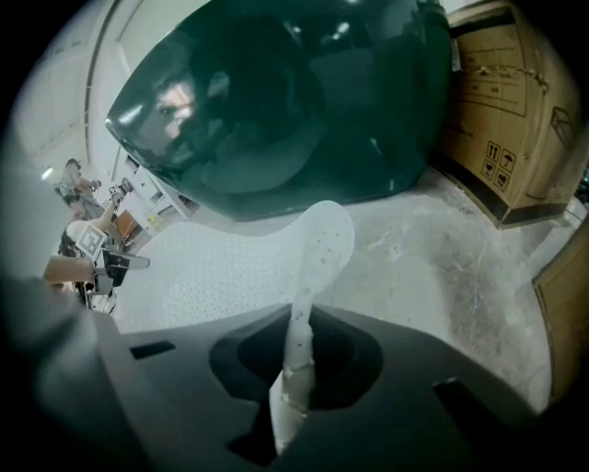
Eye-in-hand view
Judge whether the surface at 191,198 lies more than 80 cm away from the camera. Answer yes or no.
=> no
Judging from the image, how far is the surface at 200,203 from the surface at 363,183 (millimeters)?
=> approx 543 mm
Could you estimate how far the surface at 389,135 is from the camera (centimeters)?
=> 22.1 cm or so.
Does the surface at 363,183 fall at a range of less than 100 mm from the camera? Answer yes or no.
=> no
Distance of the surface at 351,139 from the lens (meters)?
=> About 0.241 m from the camera.
